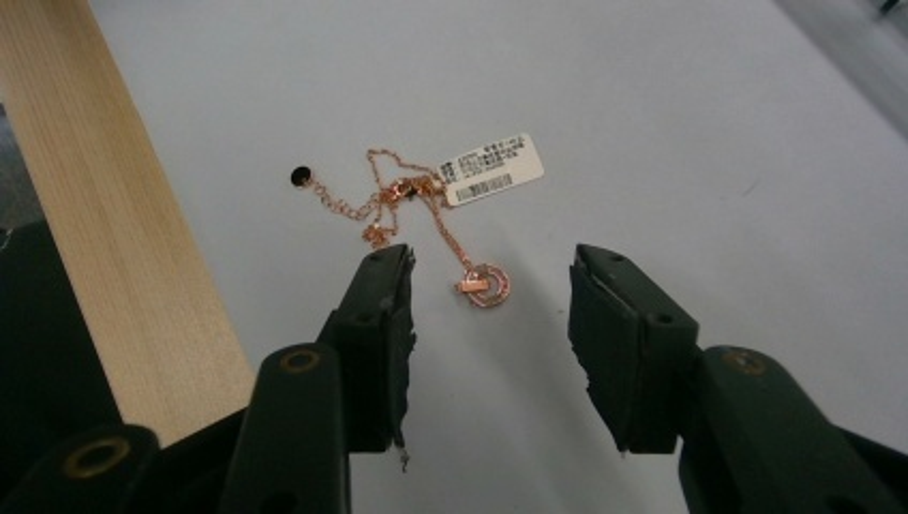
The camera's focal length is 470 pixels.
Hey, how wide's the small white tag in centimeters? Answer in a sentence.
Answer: I'd estimate 1.5 cm.
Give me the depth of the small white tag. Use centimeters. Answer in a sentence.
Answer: I'd estimate 14.2 cm.
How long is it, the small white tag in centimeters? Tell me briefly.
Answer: 2.9 cm or so.
